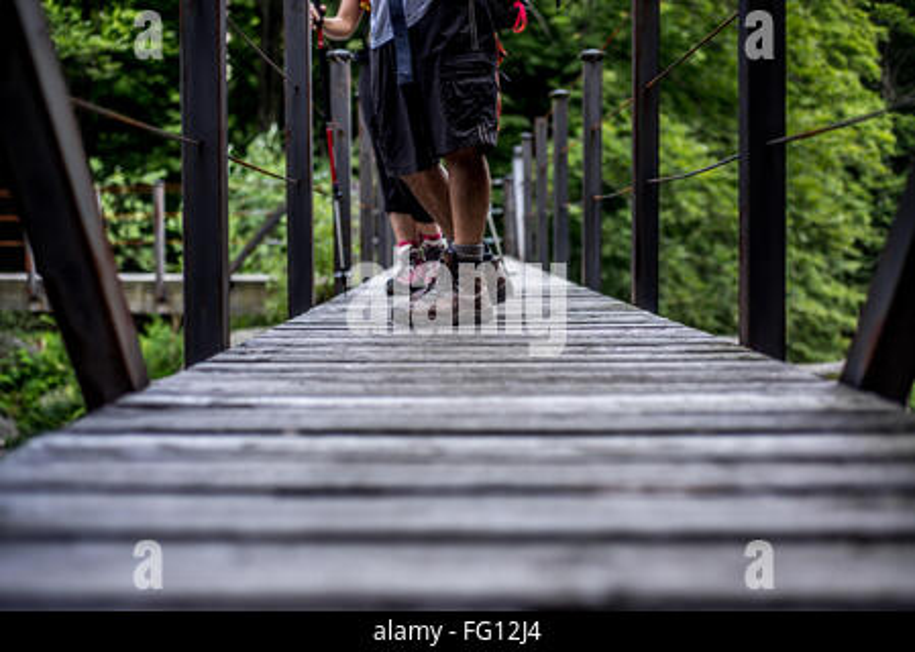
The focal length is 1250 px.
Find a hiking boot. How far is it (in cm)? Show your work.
Pixel: (455, 296)
Edge pixels: (412, 318), (492, 276)
Size in pixels = sqrt((492 - 412)^2 + (318 - 276)^2) = 90 px
Real size: about 27.1 cm
Depth = focal length * real size / size in pixels = 1250 * 27.1 / 90 = 376.4 cm
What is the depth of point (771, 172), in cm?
307.0
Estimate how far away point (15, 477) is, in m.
2.287
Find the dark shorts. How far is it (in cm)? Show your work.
Pixel: (386, 180)
Edge pixels: (361, 60), (420, 223)
Size in pixels = sqrt((420 - 361)^2 + (223 - 60)^2) = 173 px
Real size: about 65.9 cm
Depth = focal length * real size / size in pixels = 1250 * 65.9 / 173 = 476.2 cm
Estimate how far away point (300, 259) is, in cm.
419.7
